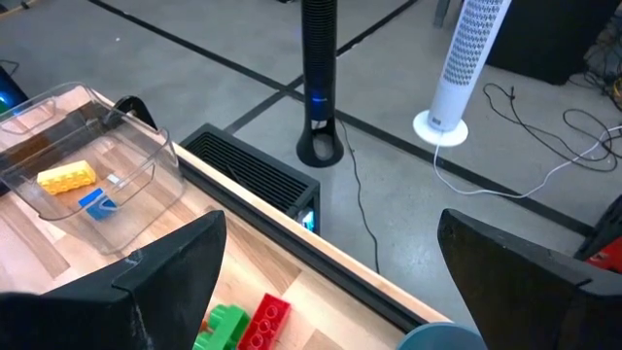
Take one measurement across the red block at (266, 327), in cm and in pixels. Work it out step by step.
True size ~ 3.4 cm
Edge pixels: (250, 319), (278, 334)
Size in pixels = sqrt((278 - 250)**2 + (334 - 319)**2) = 32 px
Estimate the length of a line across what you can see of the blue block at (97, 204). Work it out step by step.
True size ~ 2.6 cm
Edge pixels: (88, 213), (107, 197)
Size in pixels = sqrt((107 - 88)**2 + (213 - 197)**2) = 25 px
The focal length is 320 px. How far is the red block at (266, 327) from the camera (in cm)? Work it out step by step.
Distance = focal length * true size / size in pixels = 320 * 3.4 / 32 = 34.0 cm
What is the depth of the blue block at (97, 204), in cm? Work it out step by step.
Distance = focal length * true size / size in pixels = 320 * 2.6 / 25 = 33.3 cm
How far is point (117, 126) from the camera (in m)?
0.576
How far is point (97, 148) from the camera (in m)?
0.550
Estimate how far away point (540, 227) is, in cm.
136.3
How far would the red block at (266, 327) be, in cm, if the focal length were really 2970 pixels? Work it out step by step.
Distance = focal length * true size / size in pixels = 2970 * 3.4 / 32 = 315.6 cm
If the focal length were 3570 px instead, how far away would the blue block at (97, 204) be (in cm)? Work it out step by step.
Distance = focal length * true size / size in pixels = 3570 * 2.6 / 25 = 371.3 cm
